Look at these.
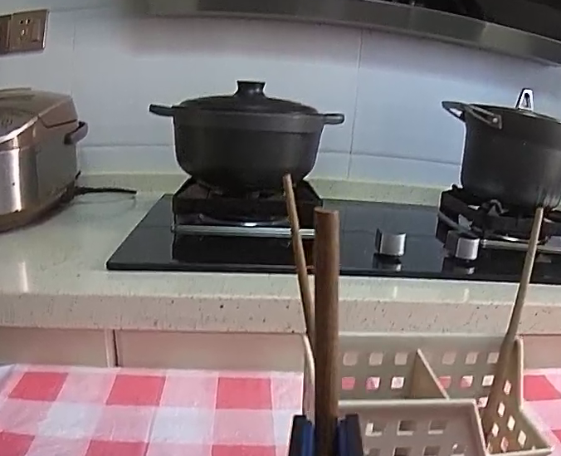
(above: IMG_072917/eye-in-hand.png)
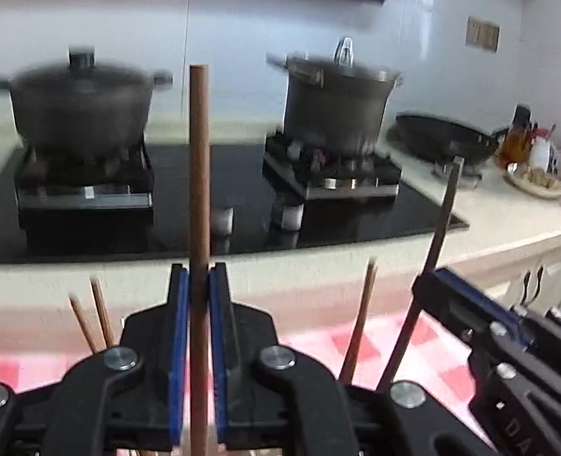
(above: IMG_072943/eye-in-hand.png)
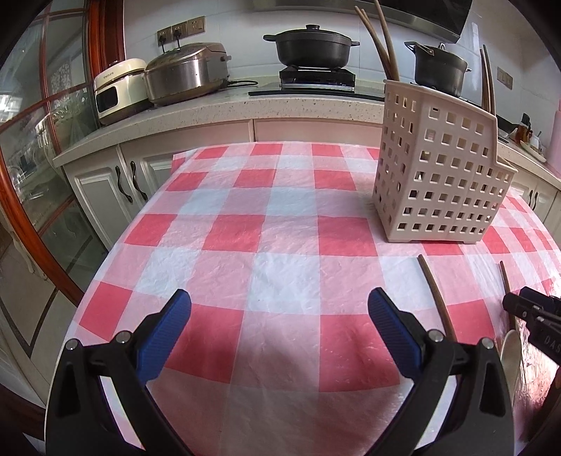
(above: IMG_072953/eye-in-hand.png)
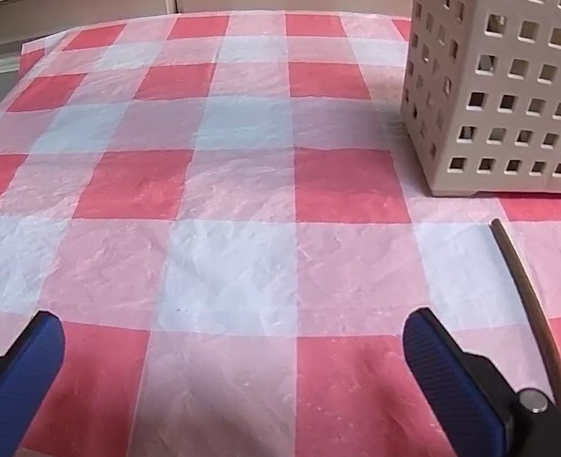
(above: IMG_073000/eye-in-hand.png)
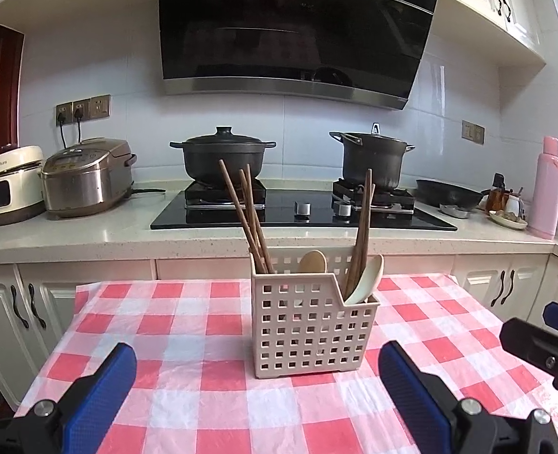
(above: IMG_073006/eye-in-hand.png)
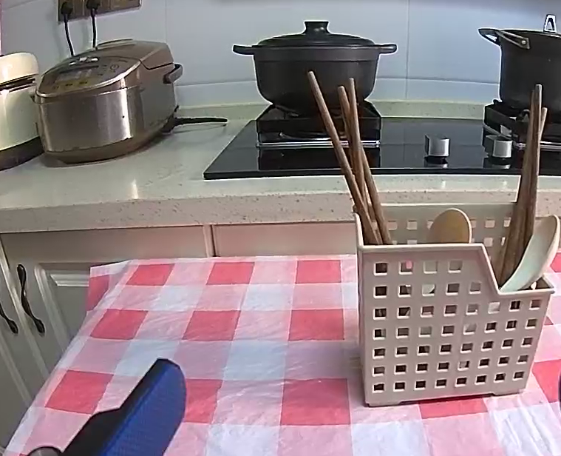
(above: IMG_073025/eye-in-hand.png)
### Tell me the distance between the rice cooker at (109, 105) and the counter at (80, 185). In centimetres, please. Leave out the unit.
17.9

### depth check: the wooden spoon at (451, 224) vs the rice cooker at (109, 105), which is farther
rice cooker

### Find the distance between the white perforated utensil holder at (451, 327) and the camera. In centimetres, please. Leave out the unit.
31.5

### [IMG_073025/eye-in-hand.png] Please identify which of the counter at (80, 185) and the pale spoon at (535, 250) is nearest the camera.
pale spoon

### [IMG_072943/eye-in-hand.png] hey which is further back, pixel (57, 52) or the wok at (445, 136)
wok at (445, 136)

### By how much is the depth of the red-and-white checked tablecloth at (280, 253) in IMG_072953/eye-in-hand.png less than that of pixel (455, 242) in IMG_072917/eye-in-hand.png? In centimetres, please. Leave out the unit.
45.4

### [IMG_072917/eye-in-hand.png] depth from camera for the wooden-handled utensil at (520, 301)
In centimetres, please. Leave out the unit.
32.2

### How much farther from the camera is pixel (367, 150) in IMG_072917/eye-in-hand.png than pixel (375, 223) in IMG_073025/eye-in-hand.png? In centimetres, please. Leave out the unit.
75.7

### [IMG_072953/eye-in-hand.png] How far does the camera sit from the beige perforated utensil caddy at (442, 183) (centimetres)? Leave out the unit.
14.5

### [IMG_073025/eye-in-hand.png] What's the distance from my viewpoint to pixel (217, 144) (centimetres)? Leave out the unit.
87.0

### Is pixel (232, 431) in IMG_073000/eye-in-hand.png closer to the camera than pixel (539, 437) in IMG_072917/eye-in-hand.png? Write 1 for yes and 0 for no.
1

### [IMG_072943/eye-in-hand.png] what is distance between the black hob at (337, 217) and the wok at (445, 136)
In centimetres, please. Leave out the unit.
54.1

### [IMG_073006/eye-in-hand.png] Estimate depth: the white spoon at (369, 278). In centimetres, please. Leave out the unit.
34.8

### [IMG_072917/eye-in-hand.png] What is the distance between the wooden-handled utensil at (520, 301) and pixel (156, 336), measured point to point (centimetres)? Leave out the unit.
37.4

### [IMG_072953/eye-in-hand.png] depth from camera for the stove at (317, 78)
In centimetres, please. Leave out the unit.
49.5

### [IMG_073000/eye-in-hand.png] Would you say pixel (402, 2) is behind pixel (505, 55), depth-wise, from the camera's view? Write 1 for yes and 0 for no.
1

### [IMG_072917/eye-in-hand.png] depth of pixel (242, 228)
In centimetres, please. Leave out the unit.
72.9

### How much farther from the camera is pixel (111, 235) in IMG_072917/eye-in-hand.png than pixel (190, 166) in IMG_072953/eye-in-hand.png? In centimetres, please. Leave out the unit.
35.3

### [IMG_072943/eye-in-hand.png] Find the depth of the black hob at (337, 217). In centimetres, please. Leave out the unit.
68.0

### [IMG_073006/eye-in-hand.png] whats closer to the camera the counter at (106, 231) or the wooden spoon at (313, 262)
wooden spoon

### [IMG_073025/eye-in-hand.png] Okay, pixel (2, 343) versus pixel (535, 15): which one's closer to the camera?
pixel (2, 343)

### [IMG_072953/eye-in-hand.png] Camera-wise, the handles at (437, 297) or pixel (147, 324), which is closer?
pixel (147, 324)

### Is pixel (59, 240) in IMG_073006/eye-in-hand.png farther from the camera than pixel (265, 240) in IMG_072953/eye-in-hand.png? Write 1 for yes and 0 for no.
1

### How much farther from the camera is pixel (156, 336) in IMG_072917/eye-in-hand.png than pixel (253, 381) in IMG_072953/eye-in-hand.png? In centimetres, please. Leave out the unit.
42.1

